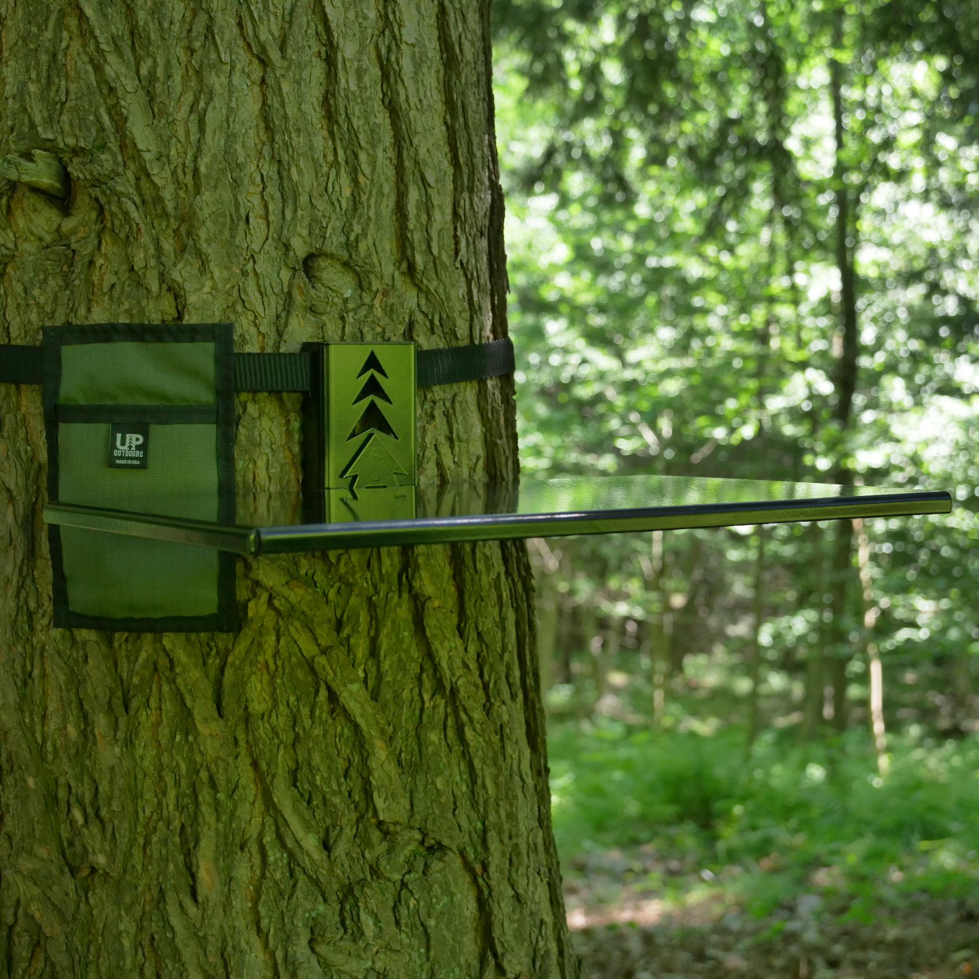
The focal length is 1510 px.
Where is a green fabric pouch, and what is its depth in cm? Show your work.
Location: (140, 464)
Opposite edges: (134, 323), (149, 631)
Size in pixels = sqrt((149 - 134)^2 + (631 - 323)^2) = 308 px
Real size: about 24.7 cm
Depth = focal length * real size / size in pixels = 1510 * 24.7 / 308 = 121.1 cm
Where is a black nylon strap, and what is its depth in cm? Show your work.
Location: (425, 366)
Opposite edges: (235, 374), (513, 360)
Size in pixels = sqrt((513 - 235)^2 + (374 - 360)^2) = 278 px
Real size: about 23.4 cm
Depth = focal length * real size / size in pixels = 1510 * 23.4 / 278 = 127.1 cm
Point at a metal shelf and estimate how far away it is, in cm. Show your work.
Location: (496, 510)
Opposite edges: (44, 517), (949, 496)
Size in pixels = sqrt((949 - 44)^2 + (517 - 496)^2) = 905 px
Real size: about 63.3 cm
Depth = focal length * real size / size in pixels = 1510 * 63.3 / 905 = 105.6 cm
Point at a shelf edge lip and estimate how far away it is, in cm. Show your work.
Location: (588, 524)
Opposite edges: (255, 543), (951, 499)
Size in pixels = sqrt((951 - 255)^2 + (543 - 499)^2) = 697 px
Real size: about 46.8 cm
Depth = focal length * real size / size in pixels = 1510 * 46.8 / 697 = 101.4 cm
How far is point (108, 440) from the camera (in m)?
1.207
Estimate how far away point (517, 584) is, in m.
1.342
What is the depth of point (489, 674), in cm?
130.7
